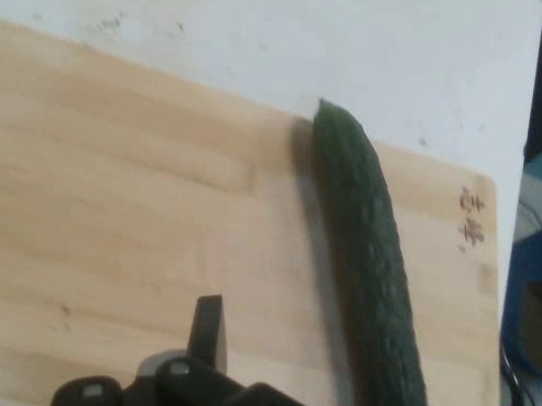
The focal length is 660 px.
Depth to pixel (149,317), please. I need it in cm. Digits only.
35.7
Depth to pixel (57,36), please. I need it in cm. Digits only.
40.2
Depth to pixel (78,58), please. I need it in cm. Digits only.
40.0
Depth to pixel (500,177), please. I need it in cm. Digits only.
49.6
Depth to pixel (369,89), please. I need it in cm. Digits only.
48.3
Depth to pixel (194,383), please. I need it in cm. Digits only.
12.2
